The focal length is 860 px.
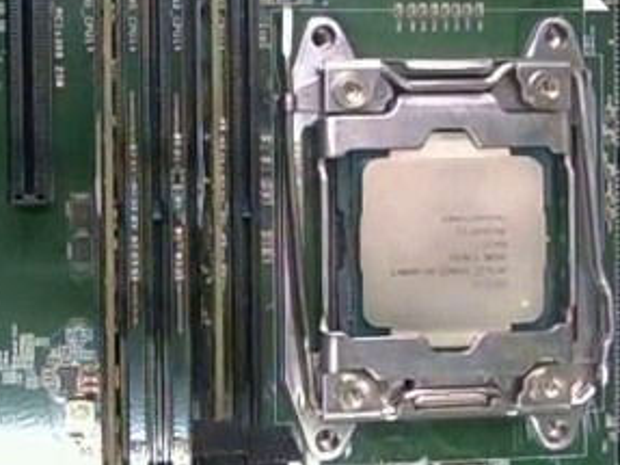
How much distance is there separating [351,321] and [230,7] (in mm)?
77

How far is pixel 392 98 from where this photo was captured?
20.2 cm

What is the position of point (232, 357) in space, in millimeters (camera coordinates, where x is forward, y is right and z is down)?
(202, -18, 29)

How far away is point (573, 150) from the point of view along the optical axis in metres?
0.212

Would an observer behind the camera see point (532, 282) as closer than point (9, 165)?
No

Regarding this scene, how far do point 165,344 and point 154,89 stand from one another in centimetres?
5.8

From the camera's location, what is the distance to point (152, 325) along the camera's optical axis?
0.646 ft

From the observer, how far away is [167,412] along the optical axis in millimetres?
200

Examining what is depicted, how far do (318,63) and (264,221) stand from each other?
3.9 cm

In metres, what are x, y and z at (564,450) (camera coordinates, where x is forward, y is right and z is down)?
(0.223, 0.060, 0.052)

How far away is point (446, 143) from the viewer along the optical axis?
0.201 metres

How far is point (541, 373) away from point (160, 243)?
0.094m

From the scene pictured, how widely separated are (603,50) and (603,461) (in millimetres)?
99

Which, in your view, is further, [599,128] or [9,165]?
[599,128]

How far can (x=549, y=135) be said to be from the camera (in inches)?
8.08

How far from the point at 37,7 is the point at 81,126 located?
0.029 meters

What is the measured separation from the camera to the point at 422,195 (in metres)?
0.201

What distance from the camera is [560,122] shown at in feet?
0.675

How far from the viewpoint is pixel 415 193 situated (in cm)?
20.0

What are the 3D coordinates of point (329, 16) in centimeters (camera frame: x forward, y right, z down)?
(19.8, 0.5, -5.0)
